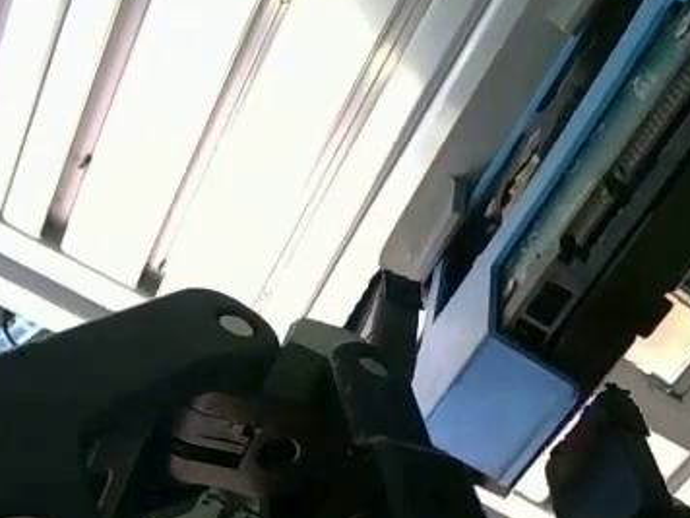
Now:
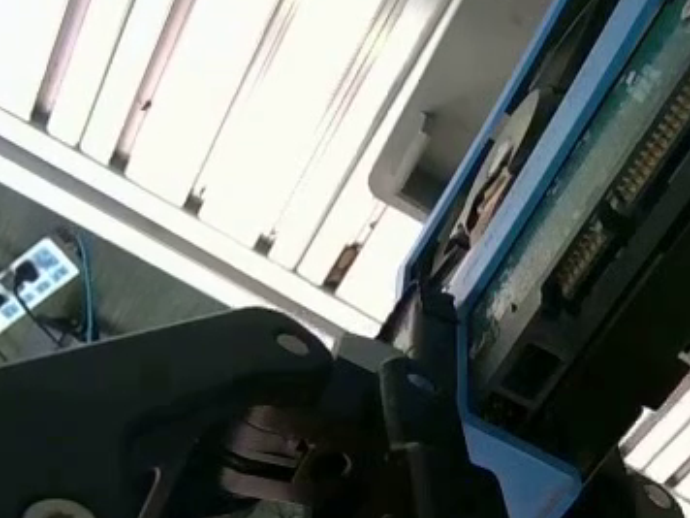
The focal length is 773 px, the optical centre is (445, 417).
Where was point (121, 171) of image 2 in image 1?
[56, 245]
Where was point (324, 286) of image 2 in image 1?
hidden
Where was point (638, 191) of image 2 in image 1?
moved
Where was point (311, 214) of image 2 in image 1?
[300, 292]
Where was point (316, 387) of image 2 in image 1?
on the gripper
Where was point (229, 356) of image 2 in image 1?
on the gripper
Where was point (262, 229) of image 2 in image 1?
hidden
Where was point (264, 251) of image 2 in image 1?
hidden
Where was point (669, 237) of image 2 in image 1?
moved
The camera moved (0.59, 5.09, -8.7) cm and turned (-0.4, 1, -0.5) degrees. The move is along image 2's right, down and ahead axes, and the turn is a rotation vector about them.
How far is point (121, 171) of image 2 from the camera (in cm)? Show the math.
In image 1: (56, 245)
Lens distortion: small
Without the rotation = (56, 245) rotated by (0.4, -1, 0.5) degrees = (40, 234)
Disparity in x = 40 − 121 = -81 px
Pixels from centre = 40 − 445 = -405 px
Depth = (focal length × move right − pixels from centre × move ahead) / disparity = (773 × 0.59 − (-405) × (-8.7)) / (-81) = (456.07 − 3523.5) / (-81) = -3067.43 / (-81) = 37.9 cm
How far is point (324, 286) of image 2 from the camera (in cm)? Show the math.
In image 1: hidden, so can't triangulate
Depth ≈ 41.7 cm
